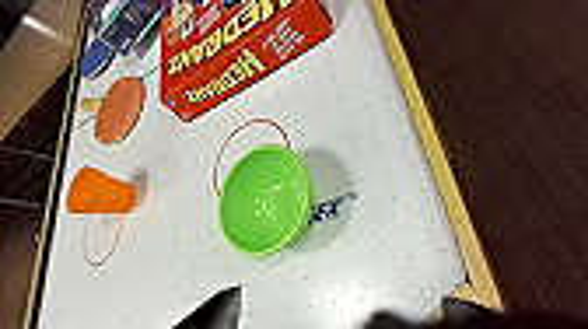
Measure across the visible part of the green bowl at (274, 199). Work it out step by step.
Actual span ~ 9.1 cm
Opposite edges: (222, 199), (309, 199)
Span in pixels = 309 - 222 = 87 px
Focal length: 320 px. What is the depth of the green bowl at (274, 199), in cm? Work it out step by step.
Distance = focal length * actual span / span in pixels = 320 * 9.1 / 87 = 33.5 cm
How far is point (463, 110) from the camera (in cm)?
98.8
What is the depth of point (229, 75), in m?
0.420
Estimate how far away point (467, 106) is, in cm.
98.5
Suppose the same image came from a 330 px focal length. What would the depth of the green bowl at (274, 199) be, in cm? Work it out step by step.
Distance = focal length * actual span / span in pixels = 330 * 9.1 / 87 = 34.5 cm
